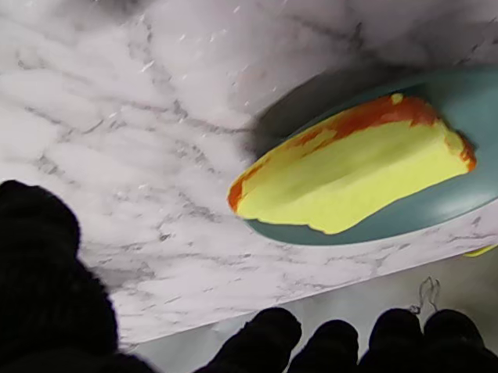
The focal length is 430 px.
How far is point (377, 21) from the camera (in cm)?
15.8
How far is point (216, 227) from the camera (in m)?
0.296
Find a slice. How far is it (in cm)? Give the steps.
Position in the image: (382, 151)
Edges: (242, 218), (445, 123)
Span in the image = √((445 - 242)² + (218 - 123)²) = 224 px
True span ≈ 10.4 cm
Depth = focal length · true span / span in the image = 430 · 10.4 / 224 = 20.0 cm
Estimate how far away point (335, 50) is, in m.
0.167
